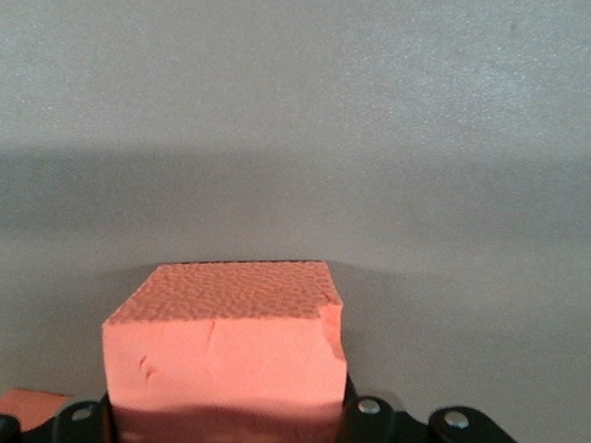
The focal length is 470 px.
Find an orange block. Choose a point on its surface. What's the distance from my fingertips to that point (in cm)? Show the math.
Where the fingertips would meet: pixel (238, 360), depth ~ 16.4 cm
Orange block: pixel (224, 360), depth ~ 9.9 cm
Forward = object depth - fingertip depth = 9.9 - 16.4 = -6.5 cm
Right of the fingertips ~ 0.1 cm
Down from the fingertips ~ -2.4 cm
Total distance = sqrt(forward**2 + right**2 + down**2) = sqrt((-6.5)**2 + 0.1**2 + (-2.4)**2) = 6.9 cm
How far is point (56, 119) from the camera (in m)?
0.164
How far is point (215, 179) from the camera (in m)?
0.165
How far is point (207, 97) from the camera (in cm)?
16.2
